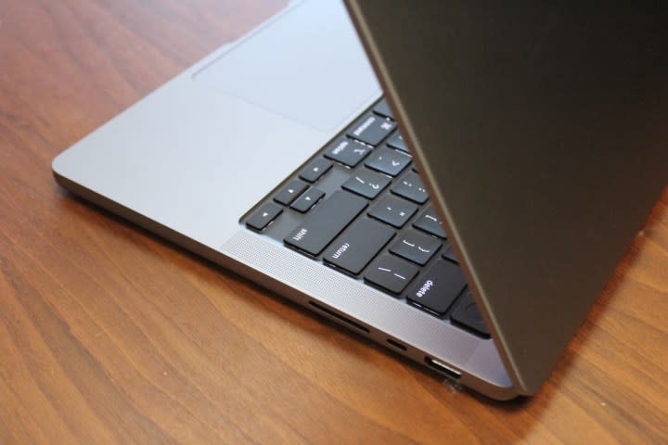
how long is the port opening near <339, 316>
Roughly is fine. Say it as you would aloud.
Answer:
One inch
Camera distance of the laptop keyboard near <370, 220>? Roughly is fine. Say it as you would aloud.
Answer:
Nineteen inches
